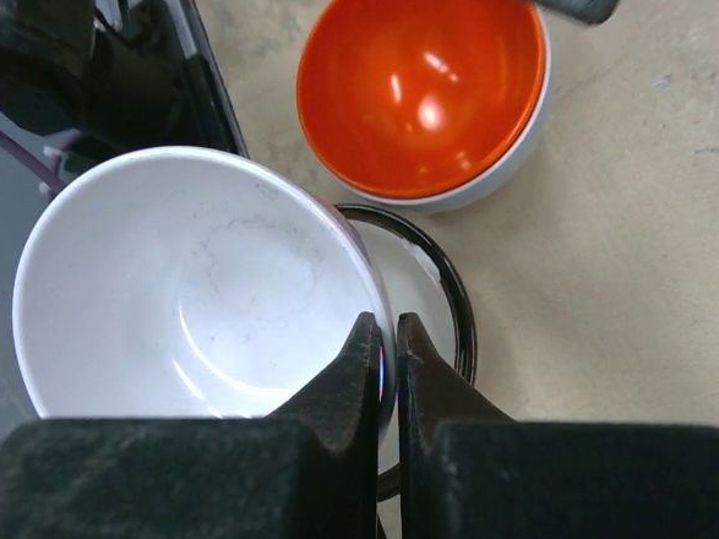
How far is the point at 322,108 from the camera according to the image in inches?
10.05

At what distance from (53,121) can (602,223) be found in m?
0.299

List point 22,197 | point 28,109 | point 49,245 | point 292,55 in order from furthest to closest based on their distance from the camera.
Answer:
point 22,197 > point 292,55 > point 28,109 > point 49,245

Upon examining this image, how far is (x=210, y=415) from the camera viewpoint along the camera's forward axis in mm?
177

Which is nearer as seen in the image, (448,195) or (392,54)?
(448,195)

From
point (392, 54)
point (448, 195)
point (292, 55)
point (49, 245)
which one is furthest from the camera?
point (292, 55)

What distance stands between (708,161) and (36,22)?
1.055 ft

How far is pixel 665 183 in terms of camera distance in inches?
9.47

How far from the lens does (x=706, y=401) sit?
22.0 centimetres

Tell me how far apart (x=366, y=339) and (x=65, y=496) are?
88 millimetres

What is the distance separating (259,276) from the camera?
0.172 meters

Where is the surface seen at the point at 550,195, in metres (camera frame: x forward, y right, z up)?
(0.264, 0.097, 0.038)

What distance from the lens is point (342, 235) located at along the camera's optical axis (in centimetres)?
12.6

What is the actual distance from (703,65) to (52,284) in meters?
0.284

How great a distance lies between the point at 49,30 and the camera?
266mm

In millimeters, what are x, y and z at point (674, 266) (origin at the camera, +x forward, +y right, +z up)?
(234, 145, 1)

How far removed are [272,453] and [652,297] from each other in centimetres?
24.6

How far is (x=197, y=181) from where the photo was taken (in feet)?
0.486

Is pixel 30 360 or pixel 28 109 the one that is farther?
pixel 28 109

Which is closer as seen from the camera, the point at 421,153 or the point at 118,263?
the point at 118,263

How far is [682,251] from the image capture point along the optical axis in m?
0.233

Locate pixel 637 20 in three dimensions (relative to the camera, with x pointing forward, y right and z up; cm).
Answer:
(25.8, 14.1, 12.7)
